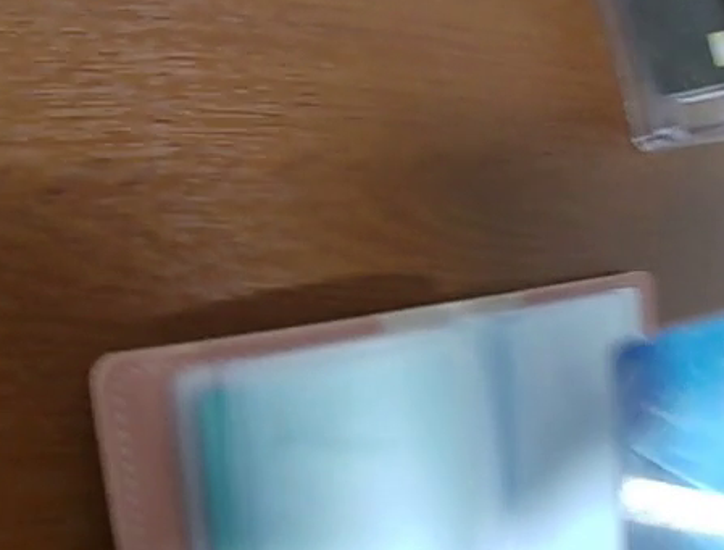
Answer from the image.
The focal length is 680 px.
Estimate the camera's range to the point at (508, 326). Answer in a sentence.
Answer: The camera is 15.9 centimetres from the point at (508, 326).
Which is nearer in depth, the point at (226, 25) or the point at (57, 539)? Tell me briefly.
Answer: The point at (57, 539), by the look of it.
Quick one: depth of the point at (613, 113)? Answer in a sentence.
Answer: It's about 19.0 centimetres away.
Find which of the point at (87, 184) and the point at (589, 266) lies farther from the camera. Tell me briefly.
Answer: the point at (589, 266)
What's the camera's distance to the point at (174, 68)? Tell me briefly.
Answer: Somewhere near 12.1 centimetres.
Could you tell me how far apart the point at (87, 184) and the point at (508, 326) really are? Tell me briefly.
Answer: About 9.9 centimetres apart.
